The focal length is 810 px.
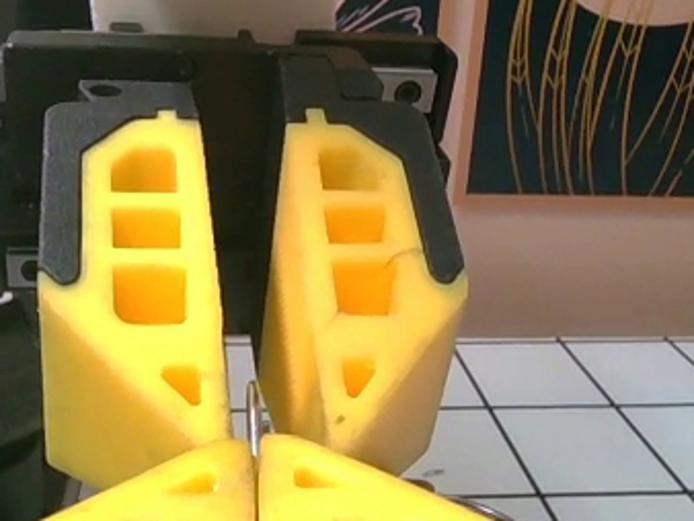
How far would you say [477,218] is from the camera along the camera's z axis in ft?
2.590

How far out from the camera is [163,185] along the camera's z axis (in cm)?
13.2

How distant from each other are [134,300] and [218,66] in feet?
0.187

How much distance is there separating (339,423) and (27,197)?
8.9cm

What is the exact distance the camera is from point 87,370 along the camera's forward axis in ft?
0.346

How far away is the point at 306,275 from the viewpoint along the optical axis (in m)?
0.118

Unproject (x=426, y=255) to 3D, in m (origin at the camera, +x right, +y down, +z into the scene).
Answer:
(0.012, -0.001, 0.127)

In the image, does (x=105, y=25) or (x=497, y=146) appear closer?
(x=105, y=25)

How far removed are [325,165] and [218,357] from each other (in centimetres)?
4.4

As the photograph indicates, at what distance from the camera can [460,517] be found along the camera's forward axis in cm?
7.5

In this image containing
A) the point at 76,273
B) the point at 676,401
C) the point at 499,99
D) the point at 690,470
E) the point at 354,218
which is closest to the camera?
the point at 76,273

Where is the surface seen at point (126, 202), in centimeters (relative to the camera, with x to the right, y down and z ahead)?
(-3.4, -0.9, 12.0)

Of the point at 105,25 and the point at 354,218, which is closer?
the point at 354,218

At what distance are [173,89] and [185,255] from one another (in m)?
0.042

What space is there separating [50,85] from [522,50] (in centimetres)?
64.7

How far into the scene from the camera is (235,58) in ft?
0.497

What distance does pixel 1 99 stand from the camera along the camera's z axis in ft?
0.475

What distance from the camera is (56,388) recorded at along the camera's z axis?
0.366 feet

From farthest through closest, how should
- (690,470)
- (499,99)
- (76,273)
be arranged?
(499,99) → (690,470) → (76,273)

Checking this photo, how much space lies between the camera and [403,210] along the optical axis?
0.433 ft

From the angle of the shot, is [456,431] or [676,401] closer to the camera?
[456,431]

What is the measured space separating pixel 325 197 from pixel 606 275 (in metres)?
0.748

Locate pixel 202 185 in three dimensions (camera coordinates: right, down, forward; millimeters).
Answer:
(-23, -12, 126)
